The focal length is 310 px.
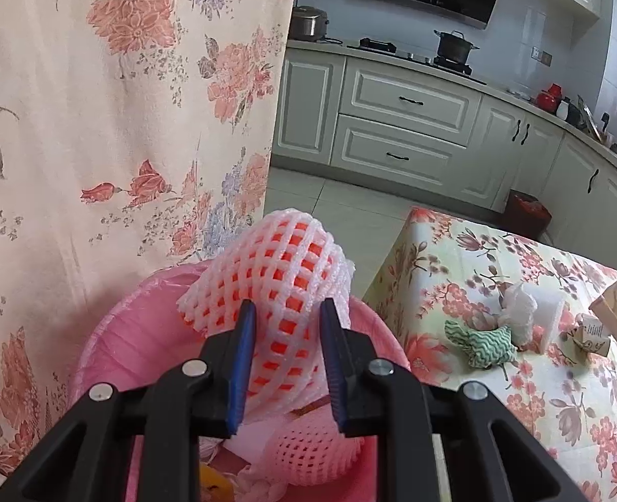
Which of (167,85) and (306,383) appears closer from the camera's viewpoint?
(306,383)

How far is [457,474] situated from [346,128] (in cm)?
171.2

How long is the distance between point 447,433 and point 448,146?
1733 millimetres

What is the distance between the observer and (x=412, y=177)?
5.508 feet

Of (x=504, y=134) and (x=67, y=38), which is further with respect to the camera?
(x=504, y=134)

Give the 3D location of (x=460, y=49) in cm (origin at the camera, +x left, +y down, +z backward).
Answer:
(-88.1, -111.0, -134.5)

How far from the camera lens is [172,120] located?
24.7cm

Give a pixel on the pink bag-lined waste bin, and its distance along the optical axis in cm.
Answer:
[127, 356], 21.8 cm

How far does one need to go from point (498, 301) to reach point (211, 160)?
42.9 centimetres

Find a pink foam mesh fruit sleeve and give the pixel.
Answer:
[275, 274]

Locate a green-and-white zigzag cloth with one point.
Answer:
(483, 343)

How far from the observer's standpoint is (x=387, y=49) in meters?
1.437

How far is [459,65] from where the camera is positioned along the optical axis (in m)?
1.393

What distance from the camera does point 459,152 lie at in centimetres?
151.7

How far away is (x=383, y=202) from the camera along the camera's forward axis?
68.23 inches

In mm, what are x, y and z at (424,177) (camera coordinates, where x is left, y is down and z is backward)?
(-662, -408, -1658)

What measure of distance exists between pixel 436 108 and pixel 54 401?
1741 millimetres

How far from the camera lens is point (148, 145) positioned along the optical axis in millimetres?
237

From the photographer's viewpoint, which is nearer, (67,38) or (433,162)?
(67,38)

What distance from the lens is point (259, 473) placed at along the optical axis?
257 millimetres
